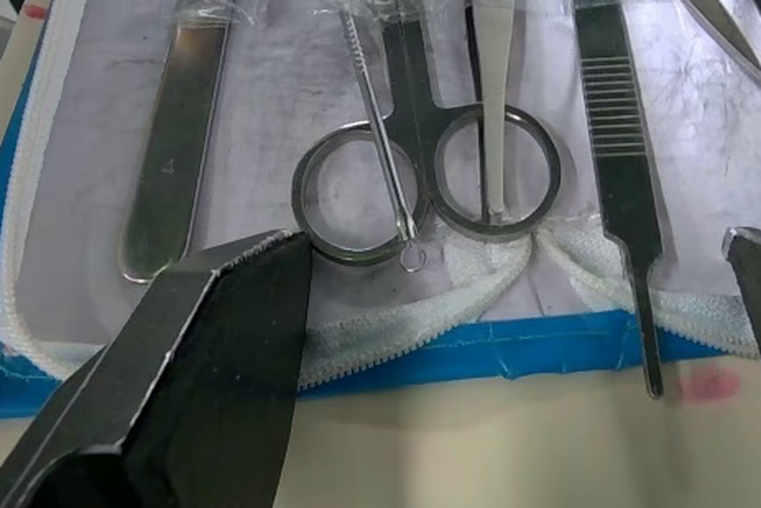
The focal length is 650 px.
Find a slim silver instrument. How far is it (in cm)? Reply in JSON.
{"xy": [156, 237], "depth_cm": 10.3}
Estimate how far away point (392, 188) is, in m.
0.112
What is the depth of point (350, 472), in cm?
9.3
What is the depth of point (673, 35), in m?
0.130
